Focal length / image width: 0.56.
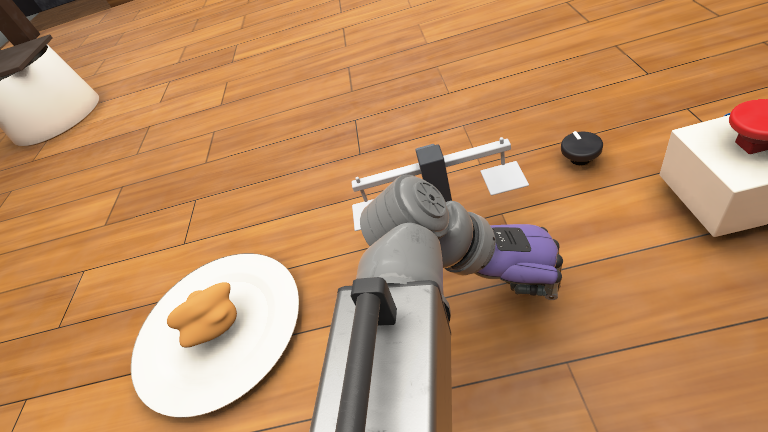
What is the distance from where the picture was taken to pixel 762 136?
0.472m

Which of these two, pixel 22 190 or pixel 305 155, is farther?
pixel 22 190

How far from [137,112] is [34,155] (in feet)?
0.981

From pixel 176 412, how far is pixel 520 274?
18.31 inches

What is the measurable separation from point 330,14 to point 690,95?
1021mm

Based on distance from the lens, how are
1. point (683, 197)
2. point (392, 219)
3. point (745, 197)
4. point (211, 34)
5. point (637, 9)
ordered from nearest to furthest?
point (392, 219)
point (745, 197)
point (683, 197)
point (637, 9)
point (211, 34)

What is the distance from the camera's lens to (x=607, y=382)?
475mm

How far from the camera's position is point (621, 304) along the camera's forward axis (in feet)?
1.734

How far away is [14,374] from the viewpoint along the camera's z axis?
0.691 metres

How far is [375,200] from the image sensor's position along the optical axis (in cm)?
40.5

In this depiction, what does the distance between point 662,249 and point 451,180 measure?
320mm

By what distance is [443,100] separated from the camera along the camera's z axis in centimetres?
90.5

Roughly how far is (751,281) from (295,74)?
3.353 feet

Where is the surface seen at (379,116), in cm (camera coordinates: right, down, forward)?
(-0.9, -21.0, 92.3)

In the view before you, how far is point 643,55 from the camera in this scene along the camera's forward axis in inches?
33.16

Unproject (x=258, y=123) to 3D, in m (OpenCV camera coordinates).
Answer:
(-0.294, -0.217, 1.026)

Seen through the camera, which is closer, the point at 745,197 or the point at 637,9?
the point at 745,197

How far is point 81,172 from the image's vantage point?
1.077m

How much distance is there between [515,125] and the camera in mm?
797

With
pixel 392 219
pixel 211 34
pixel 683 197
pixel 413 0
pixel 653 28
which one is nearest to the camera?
pixel 392 219

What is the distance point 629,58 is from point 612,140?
0.248m

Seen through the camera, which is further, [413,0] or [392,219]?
[413,0]

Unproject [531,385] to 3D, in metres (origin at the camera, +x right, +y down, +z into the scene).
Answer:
(0.166, 0.191, 0.492)
